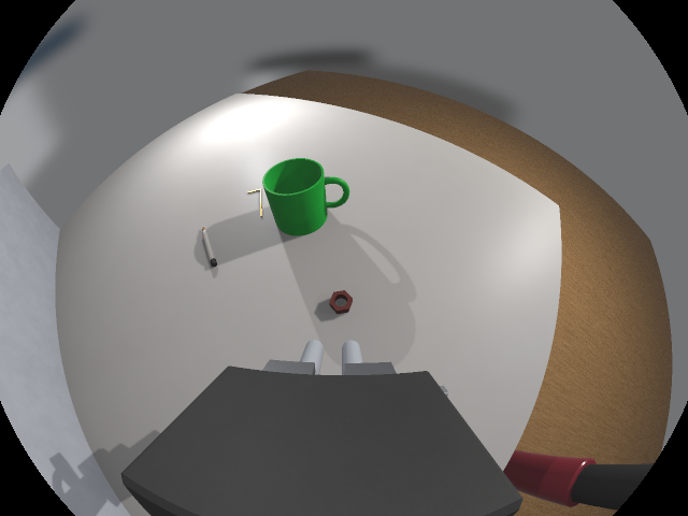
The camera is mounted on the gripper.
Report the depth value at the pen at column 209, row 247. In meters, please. roughly 0.337 m
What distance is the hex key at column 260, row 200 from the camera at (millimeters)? roughly 403 mm
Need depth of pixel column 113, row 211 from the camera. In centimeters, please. roughly 43.4 cm
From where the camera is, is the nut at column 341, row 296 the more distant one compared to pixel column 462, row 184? no
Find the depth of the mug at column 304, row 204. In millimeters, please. roughly 308 mm
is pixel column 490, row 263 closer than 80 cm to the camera yes
